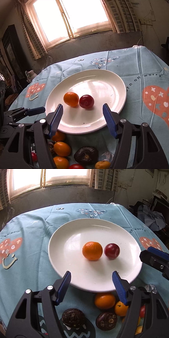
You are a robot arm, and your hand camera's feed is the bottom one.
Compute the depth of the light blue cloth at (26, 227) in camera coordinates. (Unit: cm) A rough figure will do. Approximately 26 centimetres
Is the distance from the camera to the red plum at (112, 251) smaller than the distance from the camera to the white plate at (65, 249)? Yes
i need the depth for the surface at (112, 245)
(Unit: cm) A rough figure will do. Approximately 18 centimetres
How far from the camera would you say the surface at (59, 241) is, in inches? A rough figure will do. Approximately 8 inches
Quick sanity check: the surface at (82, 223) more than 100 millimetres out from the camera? Yes
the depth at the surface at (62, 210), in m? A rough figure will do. Approximately 0.38 metres
